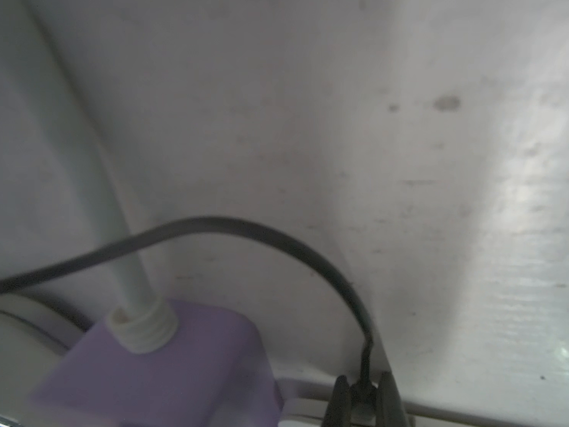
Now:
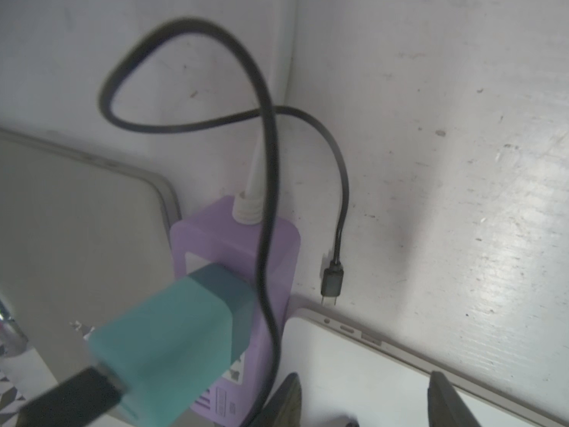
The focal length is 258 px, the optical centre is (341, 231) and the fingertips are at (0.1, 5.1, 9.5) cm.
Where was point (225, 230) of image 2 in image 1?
[119, 376]
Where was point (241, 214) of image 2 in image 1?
[133, 342]
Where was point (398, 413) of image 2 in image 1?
out of view
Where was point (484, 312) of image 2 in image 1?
out of view
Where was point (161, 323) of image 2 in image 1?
out of view
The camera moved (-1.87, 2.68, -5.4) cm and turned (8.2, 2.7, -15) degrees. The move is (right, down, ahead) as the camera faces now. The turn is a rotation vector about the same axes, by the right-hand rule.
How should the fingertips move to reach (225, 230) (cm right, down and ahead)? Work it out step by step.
Match in image 1: (119, 376)
Lens distortion: small
Corrected for the turn = (119, 376) rotated by (-8.2, -2.7, 15) degrees = (37, 362)
Shift in x = 37 - 225 = -188 px
Pixels from centre = 37 - 341 = -304 px
Depth = (focal length · move right - pixels from centre · move ahead) / shift = (258 · (-1.87) - (-304) · (-5.4)) / (-188) = (-482.46 - 1641.6) / (-188) = -2124.06 / (-188) = 11.3 cm
Right of the camera = (x - centre x) · depth / focal length = (225 - 341) · 11.3 / 258 = -5.1 cm
Down from the camera = (y - centre y) · depth / focal length = (230 - 231) · 11.3 / 258 = 0.0 cm
From the fingertips = (right, down, depth) - fingertips = (-5.1, 0.0, 11.3) - (0.1, 5.1, 9.5) = (-5.2, -5.1, 1.8) cm
Between the fingers? no
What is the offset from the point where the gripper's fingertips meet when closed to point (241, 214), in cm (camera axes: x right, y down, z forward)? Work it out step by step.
Match in image 1: (133, 342)
Lens distortion: small
Corrected for the turn = (133, 342) rotated by (-8.2, -2.7, 15) degrees = (69, 327)
Shift in x = 69 - 241 = -172 px
Pixels from centre = 69 - 341 = -272 px
Depth = (focal length · move right - pixels from centre · move ahead) / shift = (258 · (-1.87) - (-272) · (-5.4)) / (-172) = (-482.46 - 1468.8) / (-172) = -1951.26 / (-172) = 11.3 cm
Right of the camera = (x - centre x) · depth / focal length = (241 - 341) · 11.3 / 258 = -4.4 cm
Down from the camera = (y - centre y) · depth / focal length = (214 - 231) · 11.3 / 258 = -0.7 cm
From the fingertips = (right, down, depth) - fingertips = (-4.4, -0.7, 11.3) - (0.1, 5.1, 9.5) = (-4.5, -5.8, 1.8) cm
Between the fingers? no
